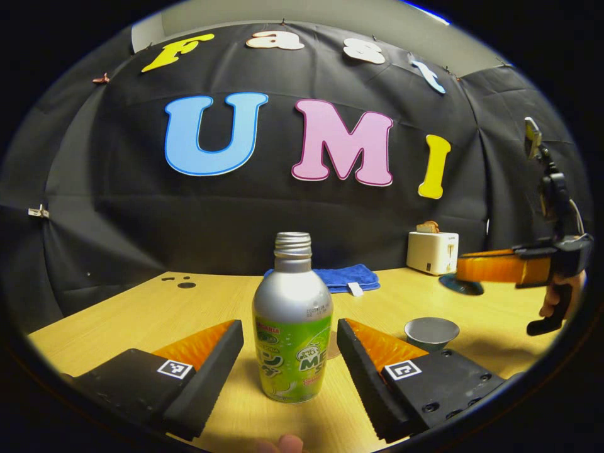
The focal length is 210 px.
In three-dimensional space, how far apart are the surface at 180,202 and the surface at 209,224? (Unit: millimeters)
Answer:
Around 117 millimeters, point to point.
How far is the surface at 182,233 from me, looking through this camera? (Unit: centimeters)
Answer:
Depth: 53.2 centimeters.
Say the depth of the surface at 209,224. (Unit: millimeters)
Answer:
Looks like 544 millimeters.
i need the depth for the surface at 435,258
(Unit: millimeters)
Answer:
Approximately 597 millimeters.
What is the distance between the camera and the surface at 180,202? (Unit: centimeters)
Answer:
The camera is 51.4 centimeters from the surface at 180,202.
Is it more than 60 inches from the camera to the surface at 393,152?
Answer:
No.
